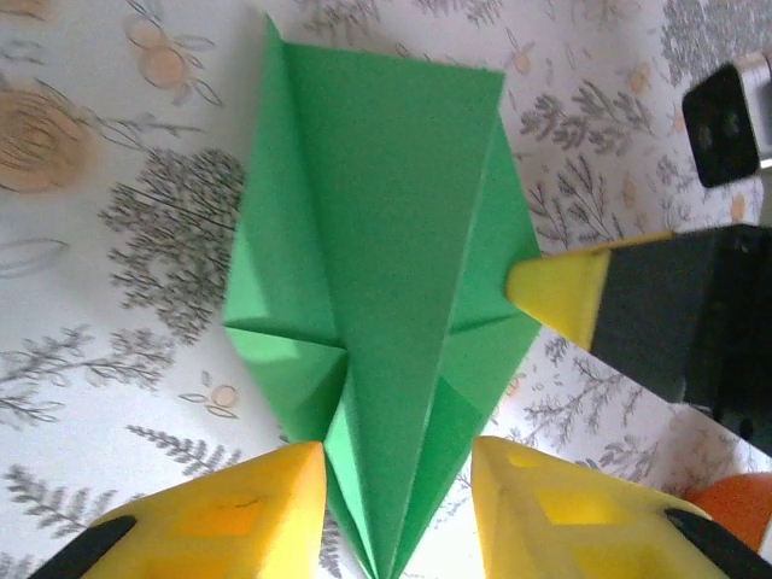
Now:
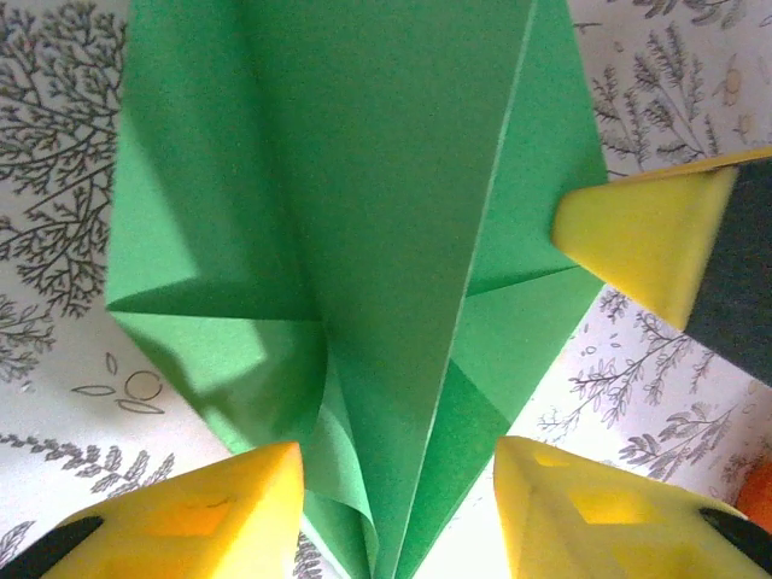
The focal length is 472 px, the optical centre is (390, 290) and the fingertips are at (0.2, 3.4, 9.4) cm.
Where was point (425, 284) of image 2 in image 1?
[419, 320]
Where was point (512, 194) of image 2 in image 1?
[478, 264]
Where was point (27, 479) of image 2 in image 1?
[142, 461]
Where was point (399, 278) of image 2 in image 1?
[401, 315]
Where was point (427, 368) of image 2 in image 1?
[420, 384]
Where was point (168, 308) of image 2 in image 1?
[255, 328]
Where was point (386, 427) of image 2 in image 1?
[389, 430]
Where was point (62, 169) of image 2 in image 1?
[190, 247]
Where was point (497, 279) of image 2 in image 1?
[469, 320]
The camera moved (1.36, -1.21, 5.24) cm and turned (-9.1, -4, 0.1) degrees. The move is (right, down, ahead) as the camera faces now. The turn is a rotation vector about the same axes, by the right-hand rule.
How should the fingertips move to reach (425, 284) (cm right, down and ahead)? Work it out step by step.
Match in image 1: (419, 320)
Lens distortion: small
With the camera's turn undone = (419, 320) rotated by (9.1, 4, -0.1) degrees = (452, 245)
Disparity in y = 245 − 284 = -39 px
Pixels from centre = 245 − 290 = -45 px
Depth = (focal length × move down − pixels from centre × move ahead) / disparity = (472 × (-1.21) − (-45) × 5.24) / (-39) = (-571.12 − (-235.8)) / (-39) = -335.32 / (-39) = 8.6 cm
Right of the camera = (x − centre x) × depth / focal length = (425 − 390) × 8.6 / 472 = 0.6 cm
Down from the camera = (y − centre y) × depth / focal length = (284 − 290) × 8.6 / 472 = -0.1 cm
From the fingertips = (right, down, depth) − fingertips = (0.6, -0.1, 8.6) − (0.2, 3.4, 9.4) = (0.4, -3.5, -0.8) cm
Between the fingers? no
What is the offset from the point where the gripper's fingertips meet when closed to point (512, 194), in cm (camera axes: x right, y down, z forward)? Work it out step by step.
Match in image 1: (478, 264)
Lens distortion: small
With the camera's turn undone = (478, 264) rotated by (9.1, 4, -0.1) degrees = (515, 186)
Disparity in y = 186 − 194 = -8 px, too small to triangulate
Estimated depth ≈ 11.8 cm
Right of the camera = (x − centre x) × depth / focal length = (512 − 390) × 11.8 / 472 = 3.1 cm
Down from the camera = (y − centre y) × depth / focal length = (194 − 290) × 11.8 / 472 = -2.4 cm
From the fingertips = (right, down, depth) − fingertips = (3.1, -2.4, 11.8) − (0.2, 3.4, 9.4) = (2.9, -5.8, 2.4) cm
Between the fingers? no
